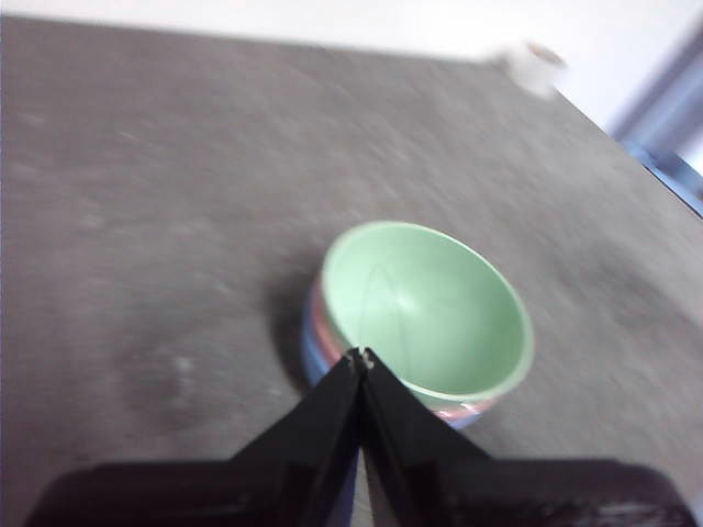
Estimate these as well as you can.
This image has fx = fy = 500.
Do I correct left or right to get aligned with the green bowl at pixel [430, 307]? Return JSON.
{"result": "right"}

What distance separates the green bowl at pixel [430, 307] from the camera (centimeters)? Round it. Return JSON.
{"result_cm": 42}

